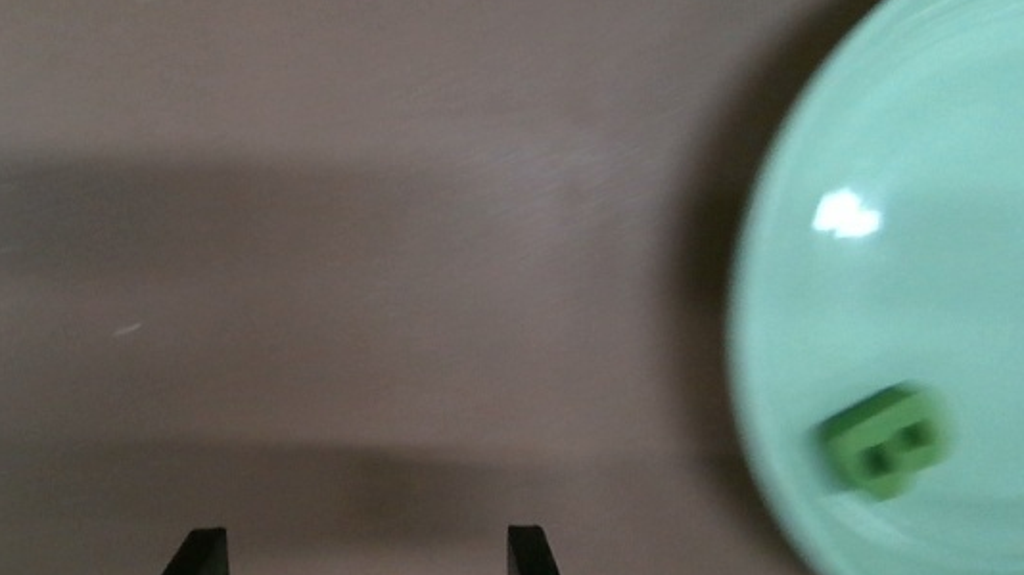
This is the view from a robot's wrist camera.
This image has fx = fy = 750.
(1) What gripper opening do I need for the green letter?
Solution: Roughly 1.3 in
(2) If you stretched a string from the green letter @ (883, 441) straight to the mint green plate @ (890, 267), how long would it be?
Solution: Roughly 1.9 in
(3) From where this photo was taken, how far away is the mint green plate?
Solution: Roughly 7.9 in
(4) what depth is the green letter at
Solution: Roughly 7.9 in
